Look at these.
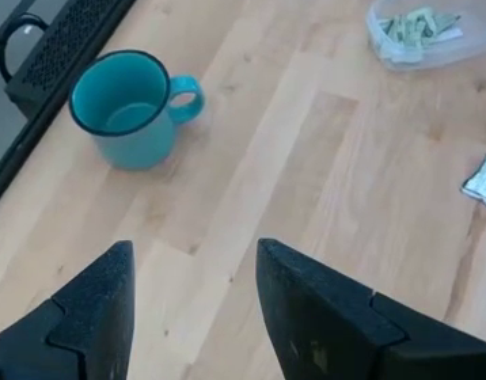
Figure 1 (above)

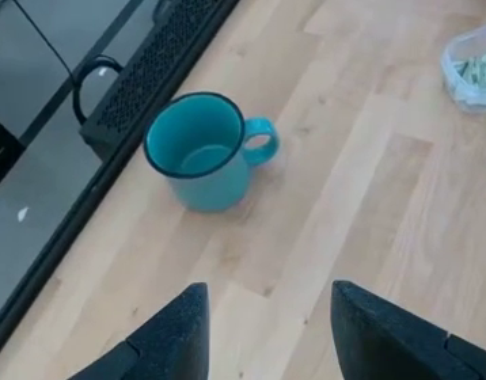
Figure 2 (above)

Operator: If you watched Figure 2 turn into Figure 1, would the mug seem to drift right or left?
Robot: Left.
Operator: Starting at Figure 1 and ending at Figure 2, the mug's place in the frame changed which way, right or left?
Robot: Right.
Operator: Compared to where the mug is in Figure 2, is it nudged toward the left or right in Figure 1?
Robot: Left.
